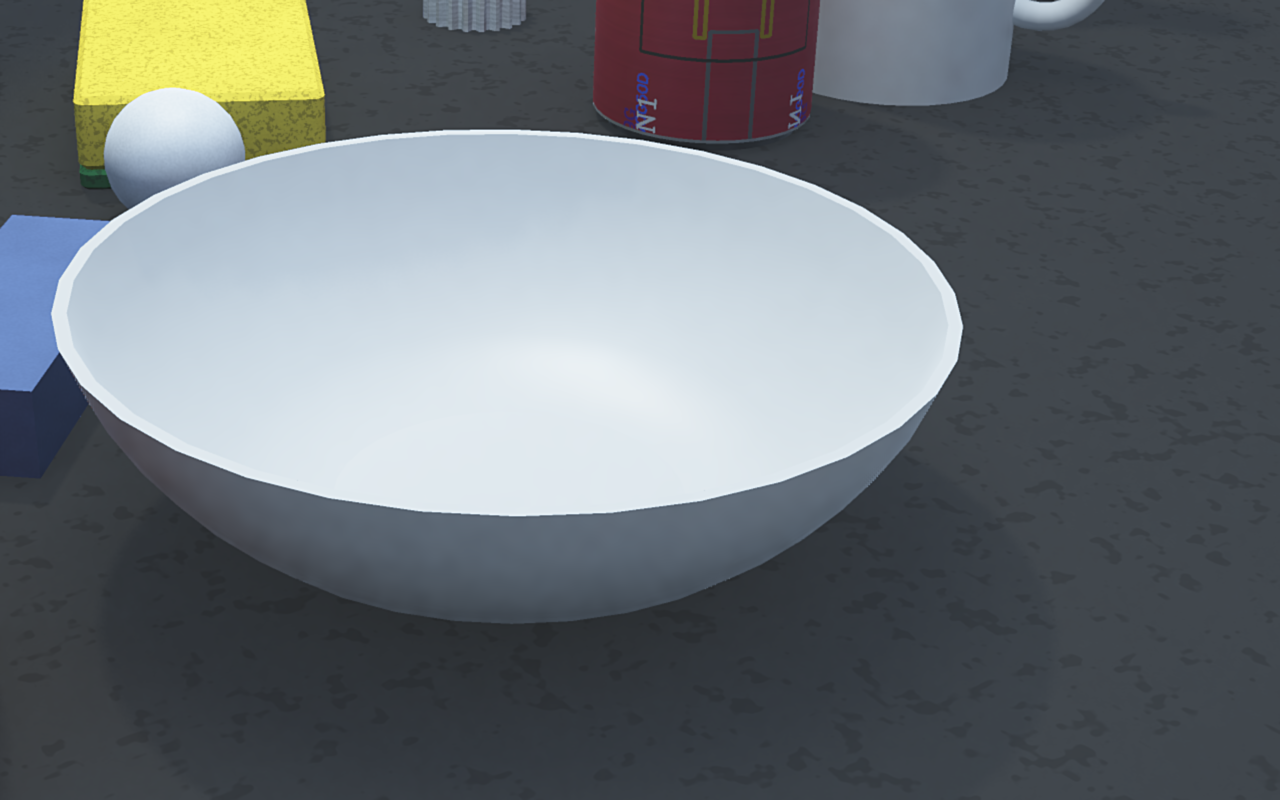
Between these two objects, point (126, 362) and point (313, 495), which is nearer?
point (313, 495)

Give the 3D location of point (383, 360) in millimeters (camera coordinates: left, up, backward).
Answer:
(63, 10, -517)

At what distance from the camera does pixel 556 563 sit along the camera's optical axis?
0.380m

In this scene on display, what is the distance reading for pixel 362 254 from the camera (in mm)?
525

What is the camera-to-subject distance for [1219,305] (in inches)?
23.44

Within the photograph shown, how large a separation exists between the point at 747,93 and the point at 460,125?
0.318 feet

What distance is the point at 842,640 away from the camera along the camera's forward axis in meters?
0.437

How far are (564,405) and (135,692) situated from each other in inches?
5.61

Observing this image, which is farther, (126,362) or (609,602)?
(126,362)

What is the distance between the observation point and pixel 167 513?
0.471 m

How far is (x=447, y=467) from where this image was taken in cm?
48.6

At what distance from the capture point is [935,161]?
0.687 meters

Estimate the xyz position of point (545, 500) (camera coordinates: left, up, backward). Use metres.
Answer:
(0.021, -0.023, -0.475)

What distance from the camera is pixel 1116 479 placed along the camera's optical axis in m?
0.503

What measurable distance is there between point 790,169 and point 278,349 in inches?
8.95

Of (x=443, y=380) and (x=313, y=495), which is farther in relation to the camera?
(x=443, y=380)

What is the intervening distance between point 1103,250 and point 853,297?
0.529 ft

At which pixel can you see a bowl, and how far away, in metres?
[506,364], 0.524 metres
